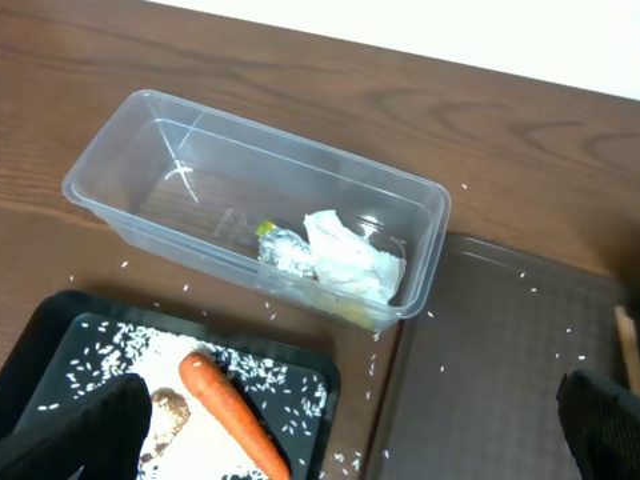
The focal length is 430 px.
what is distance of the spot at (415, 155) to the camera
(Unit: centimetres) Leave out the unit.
52.3
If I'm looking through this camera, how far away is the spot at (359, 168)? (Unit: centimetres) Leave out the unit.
40.5
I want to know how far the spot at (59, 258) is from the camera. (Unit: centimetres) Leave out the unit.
45.7
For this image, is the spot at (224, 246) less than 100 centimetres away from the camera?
yep
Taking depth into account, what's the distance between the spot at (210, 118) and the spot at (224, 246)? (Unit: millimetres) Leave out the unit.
129
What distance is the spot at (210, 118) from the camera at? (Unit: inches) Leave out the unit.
16.8
